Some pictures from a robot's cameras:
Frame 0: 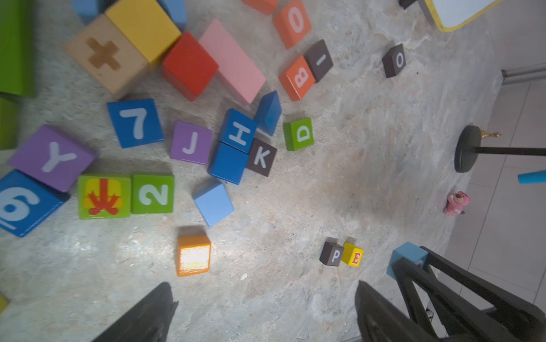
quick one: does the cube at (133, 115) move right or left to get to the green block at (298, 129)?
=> Right.
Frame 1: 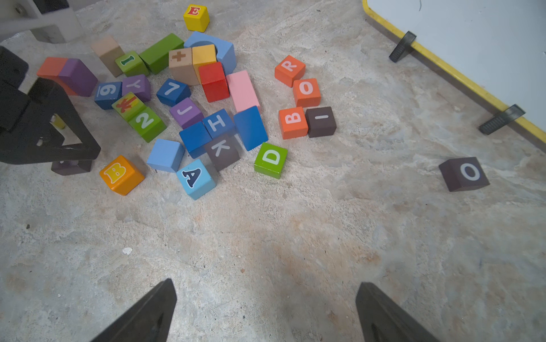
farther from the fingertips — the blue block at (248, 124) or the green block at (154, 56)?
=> The green block.
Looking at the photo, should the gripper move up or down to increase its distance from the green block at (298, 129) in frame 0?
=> Down.
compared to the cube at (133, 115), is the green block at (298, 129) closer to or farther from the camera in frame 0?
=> Farther.
